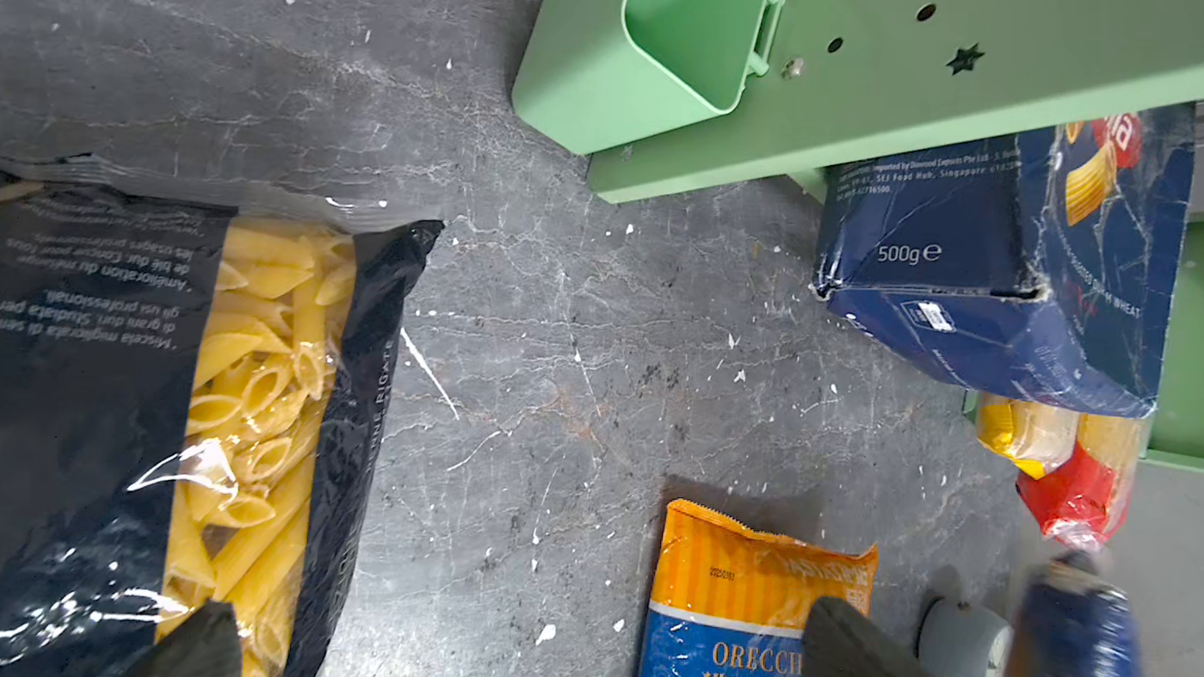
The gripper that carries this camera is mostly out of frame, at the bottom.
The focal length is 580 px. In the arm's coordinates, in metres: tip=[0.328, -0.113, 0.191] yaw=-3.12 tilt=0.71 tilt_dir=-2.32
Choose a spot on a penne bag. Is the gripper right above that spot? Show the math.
Penne bag: at (46, 388)
Spot straight below the gripper: (349, 490)
Gap right in the picture ≈ -0.073 m
Gap up in the picture ≈ 0.035 m
Picture right, in the arm's axes = (cos(yaw), sin(yaw)) = (cos(-3.12), sin(-3.12)) = (-1.000, -0.022)
Picture up, in the arm's axes = (-sin(yaw), cos(yaw)) = (0.022, -1.000)
Move = gap right × picture right + gap up × picture up = -0.073 × (-1.000, -0.022) + 0.035 × (0.022, -1.000) = (0.074, -0.033) m
New position = tip + move = (0.328, -0.113) + (0.074, -0.033) = (0.402, -0.146) m
Length of the move = √(0.074² + (-0.033)²) = 0.081 m
Lined up (within 0.02 m)? 0.081 ≥ 0.02, so no
